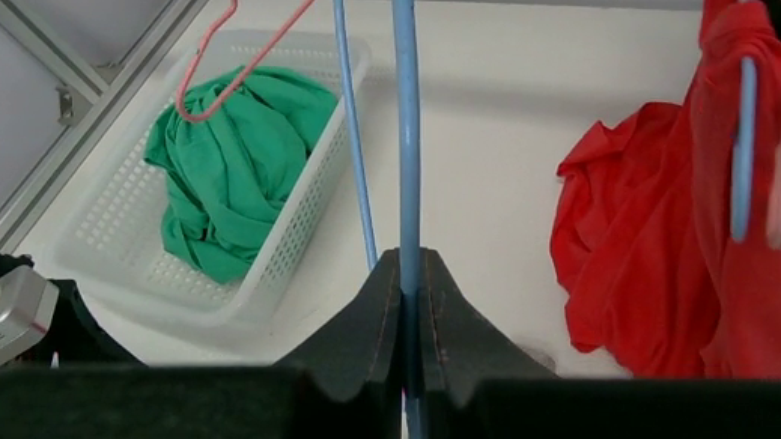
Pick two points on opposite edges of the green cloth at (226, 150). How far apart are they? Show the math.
Real span ≈ 24.1 cm
Opposite edges: (172, 253), (270, 68)
Span in the image = sqrt((270 - 172)^2 + (253 - 68)^2) = 209 px
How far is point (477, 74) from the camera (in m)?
0.720
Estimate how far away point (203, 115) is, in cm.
65.6
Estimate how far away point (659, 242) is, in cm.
48.6
